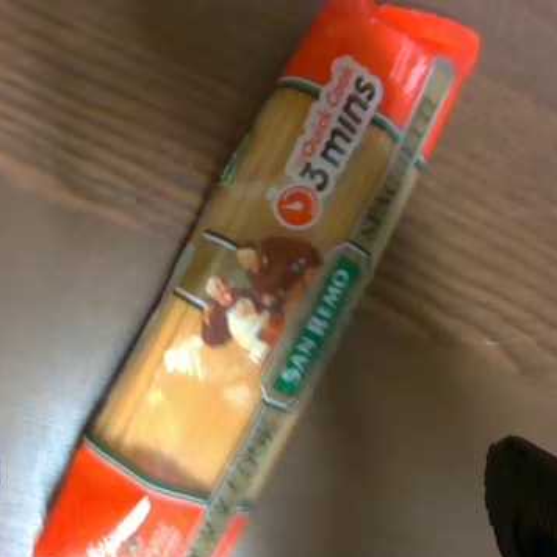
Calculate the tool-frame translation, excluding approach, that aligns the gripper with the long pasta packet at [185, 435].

Move 0.9 in to the left and 3.4 in down.

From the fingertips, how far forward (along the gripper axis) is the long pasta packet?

Around 3.9 in to go.

